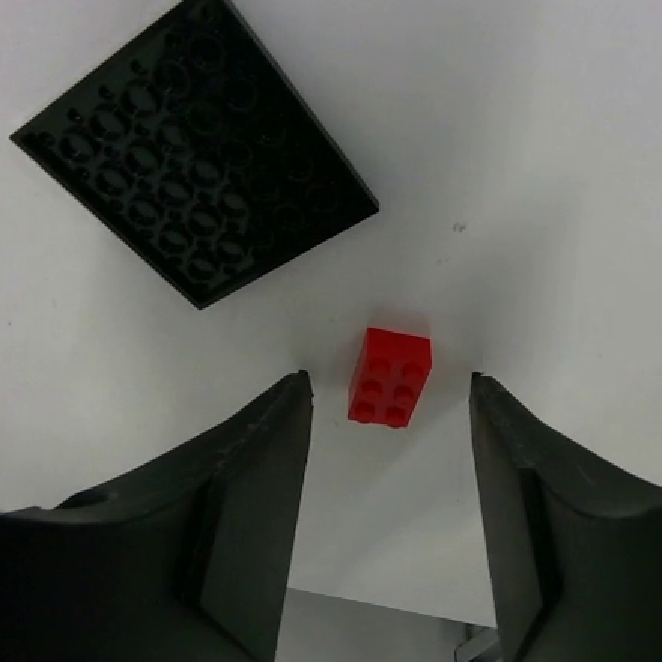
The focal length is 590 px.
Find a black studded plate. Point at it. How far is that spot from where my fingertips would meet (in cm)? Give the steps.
Where the fingertips would meet: at (389, 390), depth ~ 14.9 cm
Black studded plate: at (194, 143), depth ~ 10.8 cm
Forward = object depth - fingertip depth = 10.8 - 14.9 = -4.1 cm
Right of the fingertips ~ -3.4 cm
Down from the fingertips ~ -5.0 cm
Total distance = sqrt(forward**2 + right**2 + down**2) = sqrt((-4.1)**2 + (-3.4)**2 + (-5.0)**2) = 7.3 cm
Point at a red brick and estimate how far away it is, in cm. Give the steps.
Pixel: (388, 379)
Edge pixels: (355, 368), (422, 389)
Apparent size = sqrt((422 - 355)**2 + (389 - 368)**2) = 70 px
Actual size ~ 1.7 cm
Distance = focal length * actual size / apparent size = 590 * 1.7 / 70 = 14.3 cm
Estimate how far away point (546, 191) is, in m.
0.119
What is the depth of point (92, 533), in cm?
4.9
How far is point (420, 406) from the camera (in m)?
0.162
